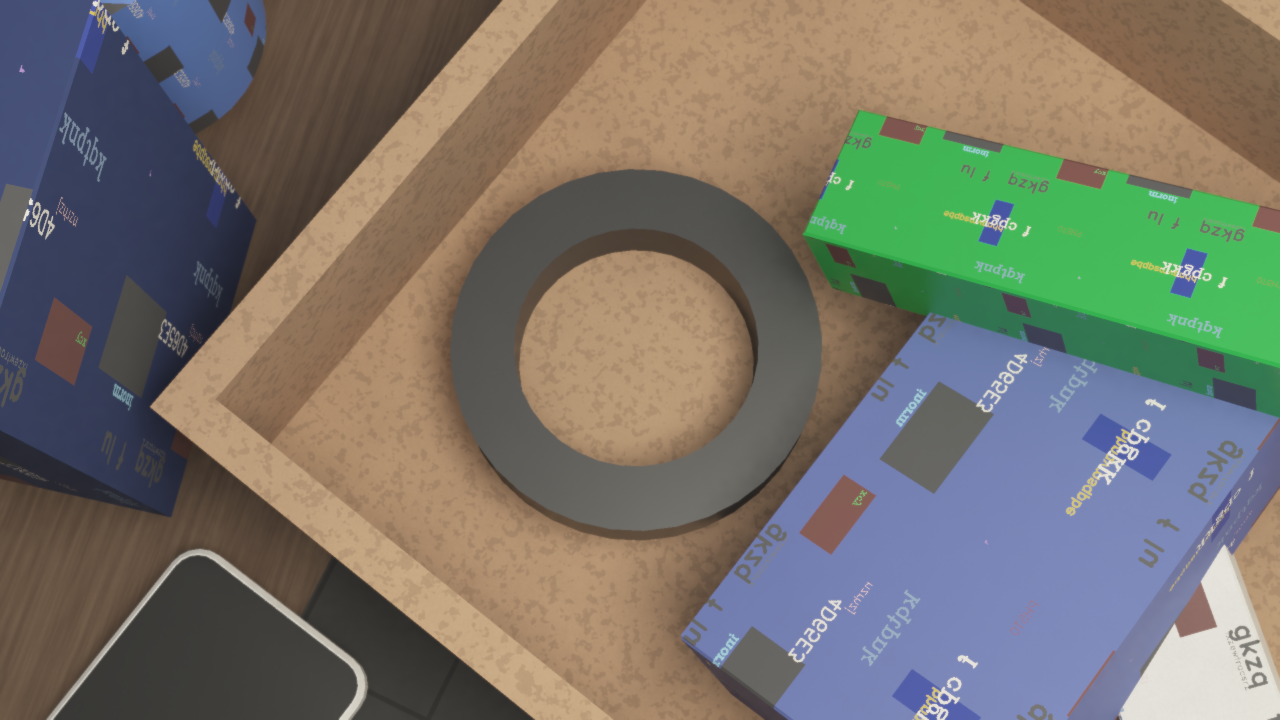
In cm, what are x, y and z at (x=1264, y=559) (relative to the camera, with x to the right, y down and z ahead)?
(19.7, 6.3, 53.9)

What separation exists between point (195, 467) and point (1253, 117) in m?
0.36

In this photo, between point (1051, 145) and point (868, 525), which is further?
point (1051, 145)

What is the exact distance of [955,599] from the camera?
1.509 feet

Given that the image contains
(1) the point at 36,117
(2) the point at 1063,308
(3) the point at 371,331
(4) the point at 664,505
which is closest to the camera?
(1) the point at 36,117

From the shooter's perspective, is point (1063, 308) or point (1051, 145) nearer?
point (1063, 308)

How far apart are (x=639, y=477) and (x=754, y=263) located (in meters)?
0.08

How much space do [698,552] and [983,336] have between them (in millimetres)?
116

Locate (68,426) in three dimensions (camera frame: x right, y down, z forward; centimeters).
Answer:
(-14.8, 1.7, 44.1)

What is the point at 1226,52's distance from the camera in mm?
525

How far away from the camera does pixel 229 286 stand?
1.815 feet

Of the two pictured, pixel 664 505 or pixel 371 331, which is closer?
pixel 664 505

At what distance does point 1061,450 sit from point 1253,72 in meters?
0.14

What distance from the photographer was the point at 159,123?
1.506 feet

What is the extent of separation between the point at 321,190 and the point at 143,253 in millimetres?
110

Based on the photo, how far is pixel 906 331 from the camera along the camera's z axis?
0.56 meters

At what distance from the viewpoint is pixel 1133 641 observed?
0.45m

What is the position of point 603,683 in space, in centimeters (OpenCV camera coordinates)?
(-1.1, 10.1, 53.1)

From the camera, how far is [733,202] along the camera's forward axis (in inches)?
21.30

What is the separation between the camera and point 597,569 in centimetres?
53.9

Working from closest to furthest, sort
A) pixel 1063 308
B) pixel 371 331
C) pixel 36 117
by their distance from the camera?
pixel 36 117
pixel 1063 308
pixel 371 331

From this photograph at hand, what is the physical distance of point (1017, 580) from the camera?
1.501 ft

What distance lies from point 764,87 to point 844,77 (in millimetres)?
27
